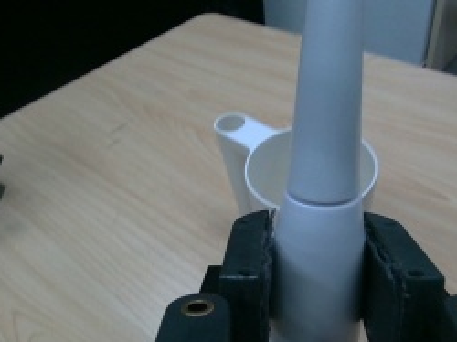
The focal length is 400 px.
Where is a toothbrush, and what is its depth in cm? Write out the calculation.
Pixel: (315, 227)
Edge pixels: (275, 217), (363, 221)
Apparent size = sqrt((363 - 275)^2 + (221 - 217)^2) = 88 px
Physical size: about 1.9 cm
Distance from the camera = focal length * physical size / apparent size = 400 * 1.9 / 88 = 8.6 cm
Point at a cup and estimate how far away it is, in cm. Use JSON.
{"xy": [260, 172], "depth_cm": 24.4}
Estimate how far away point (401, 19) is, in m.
1.430
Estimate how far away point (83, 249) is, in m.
0.329
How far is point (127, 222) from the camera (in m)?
0.345
